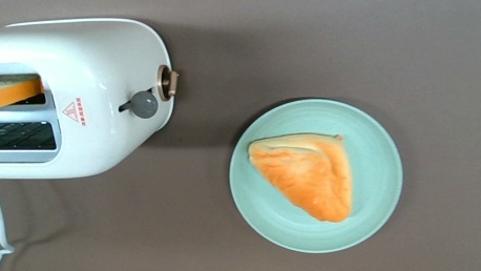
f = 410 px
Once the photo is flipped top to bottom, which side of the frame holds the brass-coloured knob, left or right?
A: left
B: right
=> A: left
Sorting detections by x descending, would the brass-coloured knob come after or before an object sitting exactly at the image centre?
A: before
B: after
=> B: after
